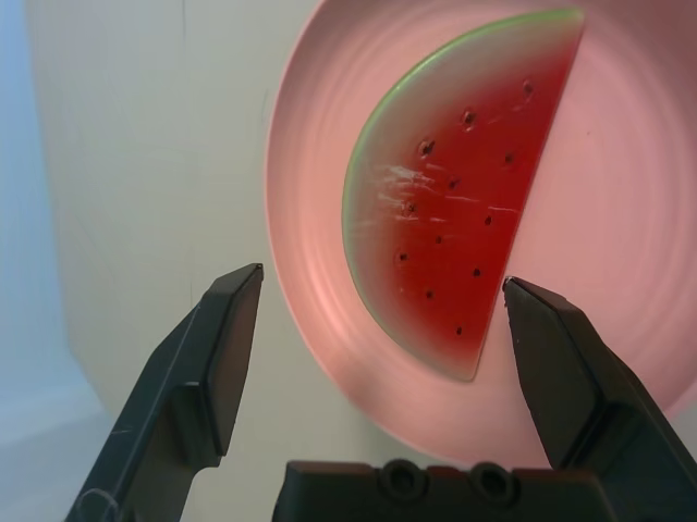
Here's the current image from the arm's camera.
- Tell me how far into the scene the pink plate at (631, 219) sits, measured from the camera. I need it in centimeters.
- It's 12.9 cm away.
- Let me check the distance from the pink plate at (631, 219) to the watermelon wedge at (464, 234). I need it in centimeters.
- The distance is about 5.1 cm.
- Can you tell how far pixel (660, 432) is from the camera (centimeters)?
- That's 6.9 cm.
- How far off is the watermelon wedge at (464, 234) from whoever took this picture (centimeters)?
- About 15.7 cm.
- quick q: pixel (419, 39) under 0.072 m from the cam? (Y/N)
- N.
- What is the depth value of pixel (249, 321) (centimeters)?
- Somewhere near 11.2 cm.
